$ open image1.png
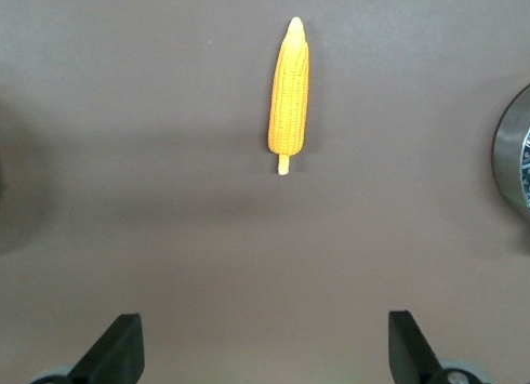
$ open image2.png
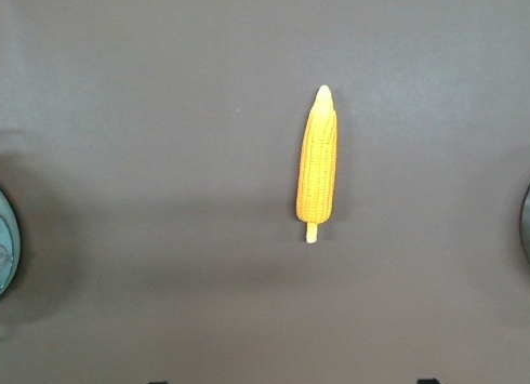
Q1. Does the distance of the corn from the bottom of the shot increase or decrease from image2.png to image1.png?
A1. Increase

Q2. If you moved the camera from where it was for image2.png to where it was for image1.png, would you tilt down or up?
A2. Down

